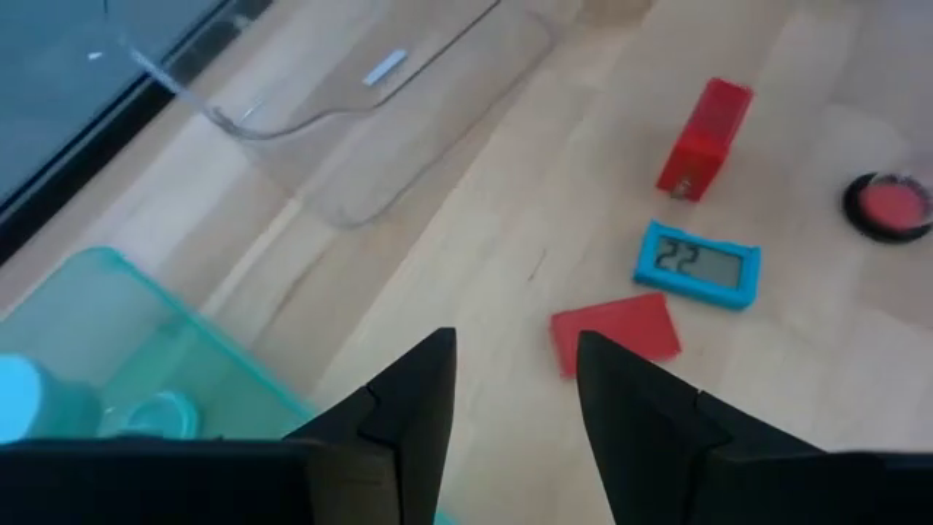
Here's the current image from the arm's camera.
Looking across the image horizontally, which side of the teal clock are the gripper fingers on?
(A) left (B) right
(A)
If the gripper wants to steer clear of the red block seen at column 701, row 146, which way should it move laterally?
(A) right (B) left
(B)
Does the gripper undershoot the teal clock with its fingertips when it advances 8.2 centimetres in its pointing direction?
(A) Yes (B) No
(A)
